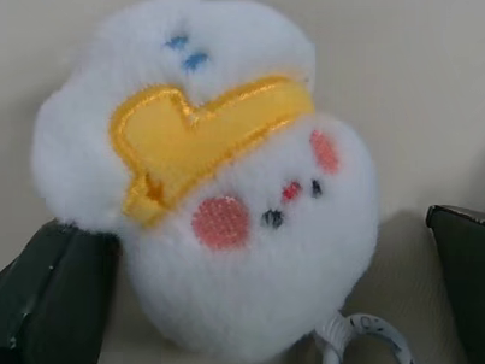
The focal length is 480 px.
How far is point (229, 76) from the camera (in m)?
0.08
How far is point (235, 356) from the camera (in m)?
0.08
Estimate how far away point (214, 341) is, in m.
0.08
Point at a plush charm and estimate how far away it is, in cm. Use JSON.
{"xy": [216, 180], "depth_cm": 7.7}
